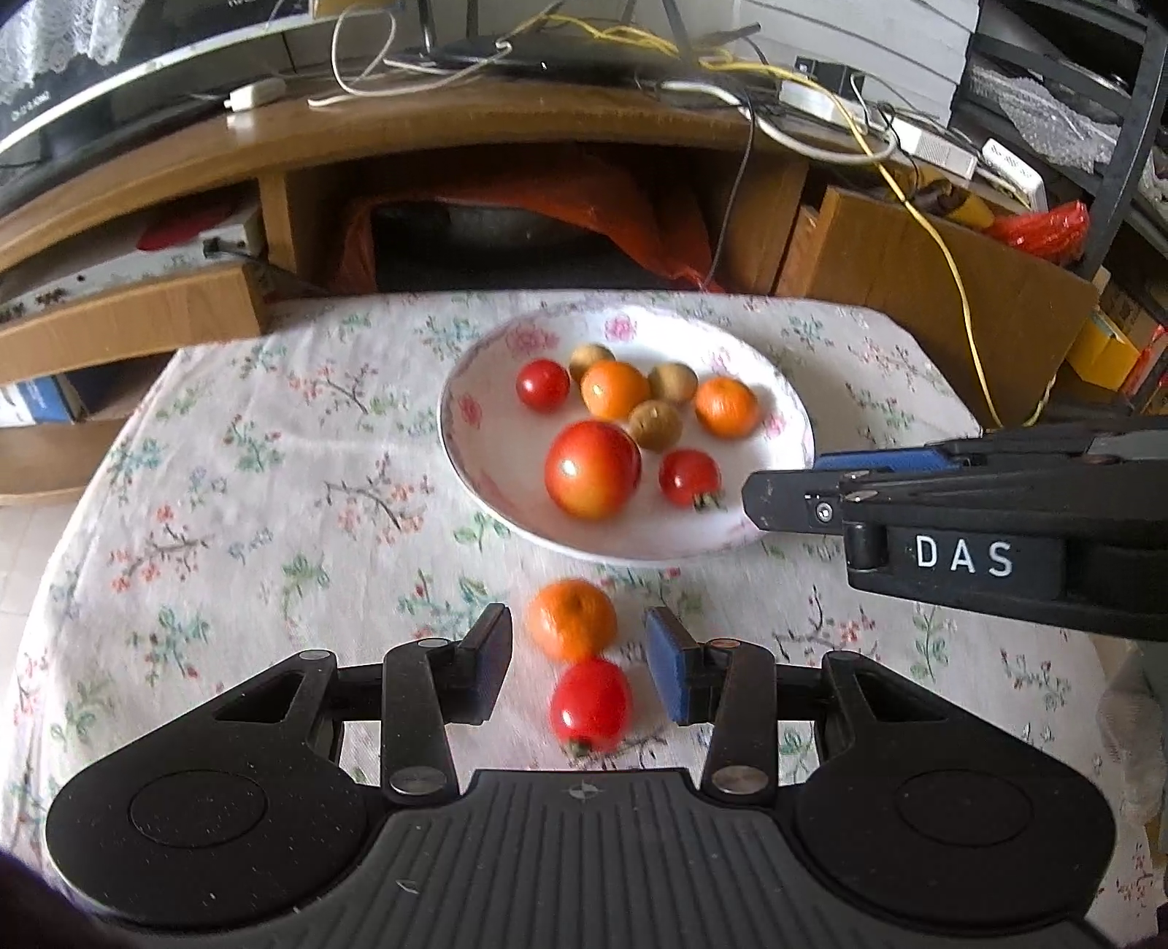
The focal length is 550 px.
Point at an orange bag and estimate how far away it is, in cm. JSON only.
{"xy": [585, 212], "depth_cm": 39.9}
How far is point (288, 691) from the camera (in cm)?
8.1
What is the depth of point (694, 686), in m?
0.103
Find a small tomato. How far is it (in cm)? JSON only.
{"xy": [590, 703], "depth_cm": 18.0}
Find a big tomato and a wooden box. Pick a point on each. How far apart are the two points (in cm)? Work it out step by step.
Big tomato: pixel (593, 469), depth ~ 22.6 cm
Wooden box: pixel (132, 322), depth ~ 29.0 cm
Offset in the image plane ~ 36.2 cm
Depth offset = 29.0 - 22.6 = 6.4 cm
Total distance = sqrt(offset in the image plane**2 + depth offset**2) = sqrt(36.2**2 + 6.4**2) = 36.8 cm
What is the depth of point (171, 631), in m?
0.188
